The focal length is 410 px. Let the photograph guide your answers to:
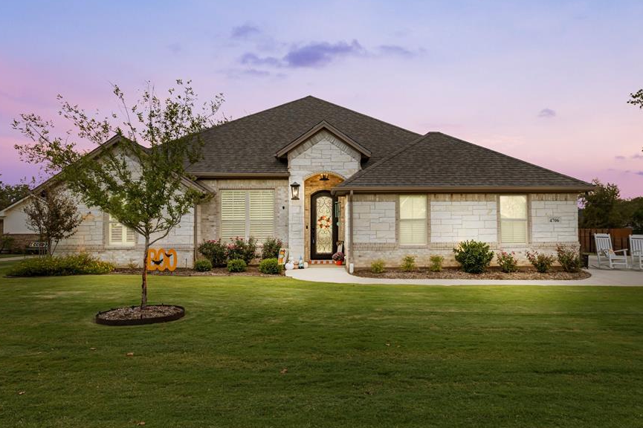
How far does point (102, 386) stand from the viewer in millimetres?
4519

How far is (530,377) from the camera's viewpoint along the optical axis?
4730mm

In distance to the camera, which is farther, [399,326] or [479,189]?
[479,189]

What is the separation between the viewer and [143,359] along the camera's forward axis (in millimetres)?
5498

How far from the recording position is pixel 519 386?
4469 millimetres

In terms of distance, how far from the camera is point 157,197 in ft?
25.8

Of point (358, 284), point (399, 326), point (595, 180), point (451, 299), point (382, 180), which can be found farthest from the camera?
point (595, 180)

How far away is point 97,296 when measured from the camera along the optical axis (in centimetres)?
1019

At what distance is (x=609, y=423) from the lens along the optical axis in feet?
11.8

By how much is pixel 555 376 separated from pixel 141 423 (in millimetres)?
4532

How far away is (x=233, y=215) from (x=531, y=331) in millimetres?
12626

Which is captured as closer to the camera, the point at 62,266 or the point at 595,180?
the point at 62,266

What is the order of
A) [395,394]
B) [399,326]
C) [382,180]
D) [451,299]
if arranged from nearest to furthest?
[395,394] < [399,326] < [451,299] < [382,180]

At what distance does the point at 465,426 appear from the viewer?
3552 millimetres

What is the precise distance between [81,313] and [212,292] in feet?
10.2

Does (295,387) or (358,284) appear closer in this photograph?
(295,387)

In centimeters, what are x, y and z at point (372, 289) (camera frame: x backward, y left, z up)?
(-1119, -142, -208)

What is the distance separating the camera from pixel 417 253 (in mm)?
15307

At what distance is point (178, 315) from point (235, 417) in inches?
181

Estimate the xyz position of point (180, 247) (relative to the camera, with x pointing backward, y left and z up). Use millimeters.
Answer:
(-15884, 5502, -1294)

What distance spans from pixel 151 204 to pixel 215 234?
908 cm

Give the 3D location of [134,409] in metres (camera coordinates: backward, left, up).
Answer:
(-3.92, 1.81, -1.89)

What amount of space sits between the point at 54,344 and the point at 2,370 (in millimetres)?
1100
